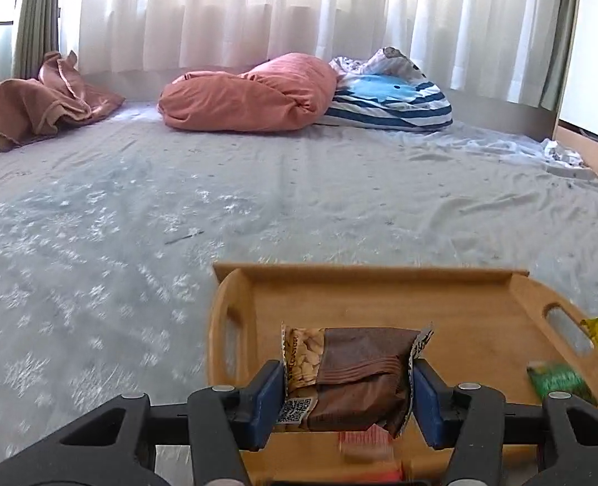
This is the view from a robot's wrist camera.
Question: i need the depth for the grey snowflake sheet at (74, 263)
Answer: Around 42.8 cm.

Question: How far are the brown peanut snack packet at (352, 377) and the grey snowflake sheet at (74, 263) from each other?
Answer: Around 40.0 cm.

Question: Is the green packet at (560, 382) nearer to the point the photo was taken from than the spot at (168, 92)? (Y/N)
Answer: Y.

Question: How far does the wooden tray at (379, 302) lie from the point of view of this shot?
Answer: Around 40.7 cm.

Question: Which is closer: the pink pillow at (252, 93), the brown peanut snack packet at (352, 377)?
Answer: The brown peanut snack packet.

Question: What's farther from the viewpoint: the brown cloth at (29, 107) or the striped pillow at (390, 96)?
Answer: The striped pillow.

